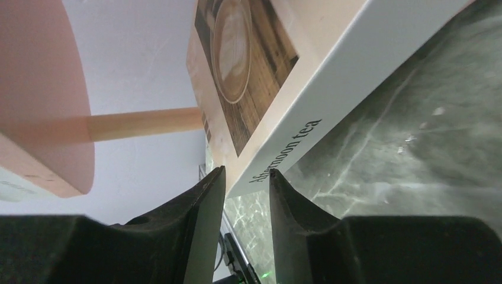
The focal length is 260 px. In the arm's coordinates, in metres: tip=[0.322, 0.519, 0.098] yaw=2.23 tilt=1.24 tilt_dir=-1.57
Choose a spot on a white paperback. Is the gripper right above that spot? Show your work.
White paperback: pixel (290, 58)
Going straight down, the gripper lands at: (351, 155)
Offset right in the image: about 0.033 m (measured in the arm's xy plane; from this camera angle, the point appears left of the landing spot)
Offset up in the image: about 0.062 m
Image right, in the arm's axes = (cos(yaw), sin(yaw)) = (cos(2.23), sin(2.23)) = (-0.612, 0.790)
Image up, in the arm's axes = (-sin(yaw), cos(yaw)) = (-0.790, -0.612)
Move = offset right * image right + offset up * image up = 0.033 * (-0.612, 0.790) + 0.062 * (-0.790, -0.612) = (-0.069, -0.012) m
New position = tip + move = (0.322, 0.519) + (-0.069, -0.012) = (0.253, 0.507) m
Length of the move = sqrt((-0.069)^2 + (-0.012)^2) = 0.070 m
Lined up (within 0.02 m)? 0.070 >= 0.02, so no
